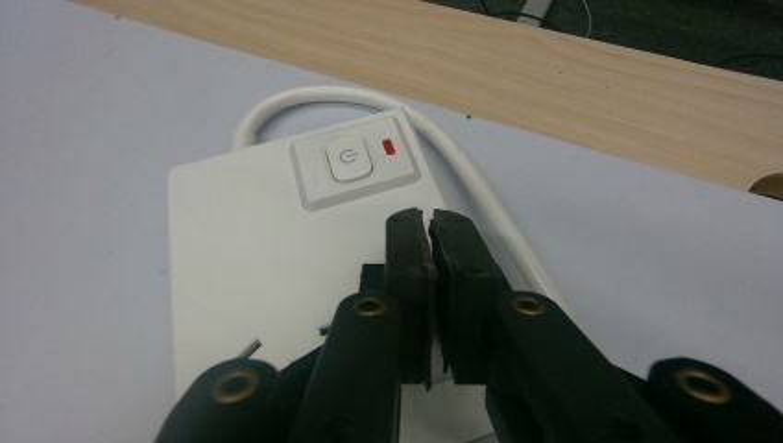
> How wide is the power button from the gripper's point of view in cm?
1.2cm
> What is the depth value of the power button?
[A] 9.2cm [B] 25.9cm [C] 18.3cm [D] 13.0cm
D
